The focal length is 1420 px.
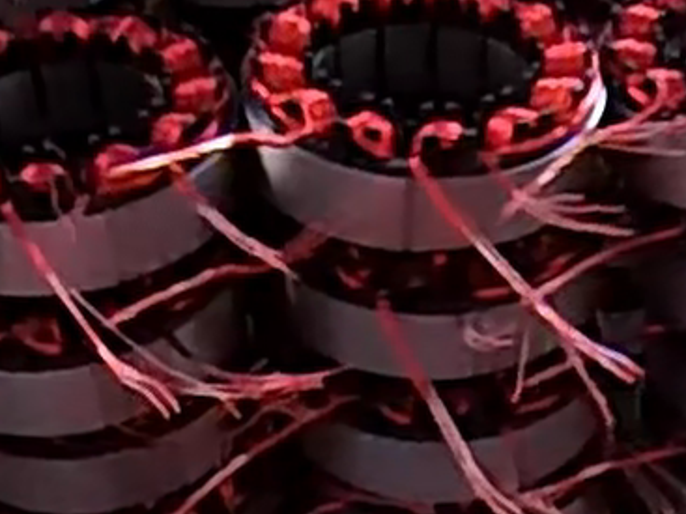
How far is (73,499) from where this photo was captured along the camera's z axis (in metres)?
0.374

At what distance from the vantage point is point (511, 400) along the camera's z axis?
0.362 m

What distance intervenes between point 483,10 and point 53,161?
11.9 cm

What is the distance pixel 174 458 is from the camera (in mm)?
375

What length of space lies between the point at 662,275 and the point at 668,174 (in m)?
0.036

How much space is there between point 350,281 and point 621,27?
3.88 inches

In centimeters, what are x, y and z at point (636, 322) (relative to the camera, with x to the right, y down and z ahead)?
(8.4, 1.9, 40.5)

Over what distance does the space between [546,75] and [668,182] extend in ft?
0.132

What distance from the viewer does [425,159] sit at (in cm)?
32.0

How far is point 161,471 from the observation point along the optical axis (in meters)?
0.374

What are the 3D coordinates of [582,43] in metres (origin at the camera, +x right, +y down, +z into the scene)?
(0.060, -0.053, 0.356)

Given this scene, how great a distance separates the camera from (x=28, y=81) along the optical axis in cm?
37.3

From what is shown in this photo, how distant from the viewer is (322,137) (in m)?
0.323

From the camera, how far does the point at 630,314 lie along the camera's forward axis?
40.5 centimetres

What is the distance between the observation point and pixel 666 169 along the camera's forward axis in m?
0.349

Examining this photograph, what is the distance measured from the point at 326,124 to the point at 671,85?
0.084m

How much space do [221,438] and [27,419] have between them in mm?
57

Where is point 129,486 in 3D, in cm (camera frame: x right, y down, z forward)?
(-5.6, 6.0, 37.1)
